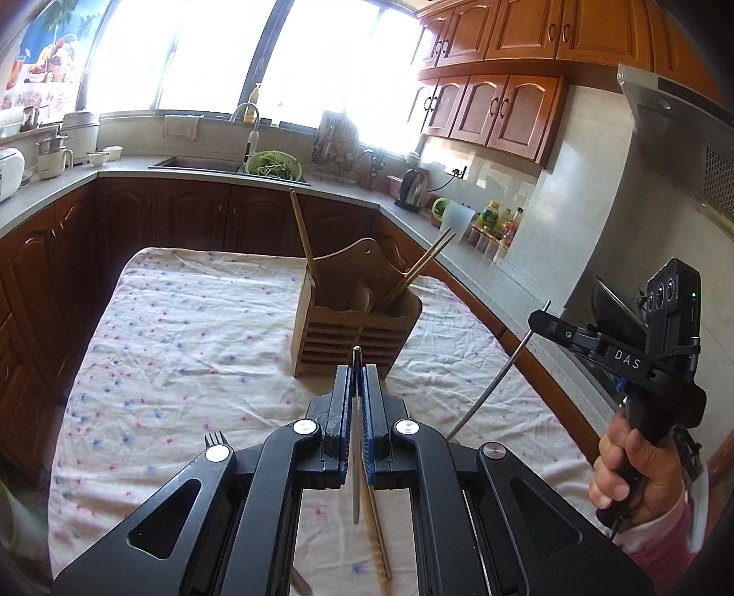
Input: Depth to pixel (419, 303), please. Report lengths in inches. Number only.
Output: 14.1
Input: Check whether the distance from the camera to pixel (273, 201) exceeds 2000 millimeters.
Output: No
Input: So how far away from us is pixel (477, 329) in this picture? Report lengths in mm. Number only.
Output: 630
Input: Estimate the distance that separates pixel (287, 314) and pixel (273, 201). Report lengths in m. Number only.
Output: 0.889
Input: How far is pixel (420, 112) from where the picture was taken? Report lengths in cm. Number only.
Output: 147.9
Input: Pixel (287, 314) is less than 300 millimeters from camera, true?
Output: No
